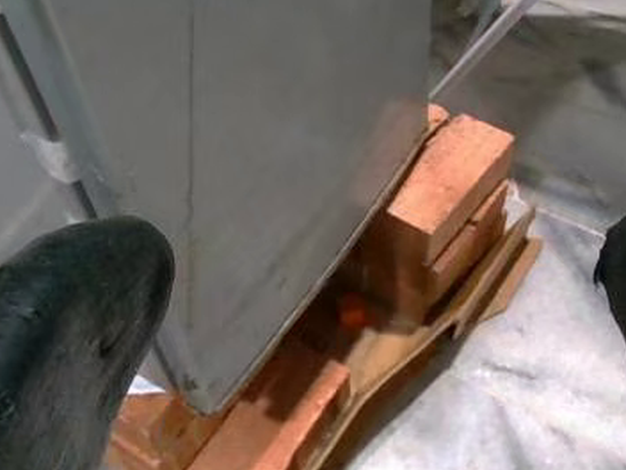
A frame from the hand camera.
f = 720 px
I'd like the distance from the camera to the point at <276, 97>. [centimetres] 54.5 cm.
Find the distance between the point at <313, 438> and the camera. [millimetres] 808 mm.
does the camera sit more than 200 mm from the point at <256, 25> Yep.
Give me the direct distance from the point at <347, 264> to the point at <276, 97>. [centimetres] 42.5 cm.
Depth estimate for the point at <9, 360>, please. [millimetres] 64 mm.
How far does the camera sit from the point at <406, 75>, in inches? 30.2 in.
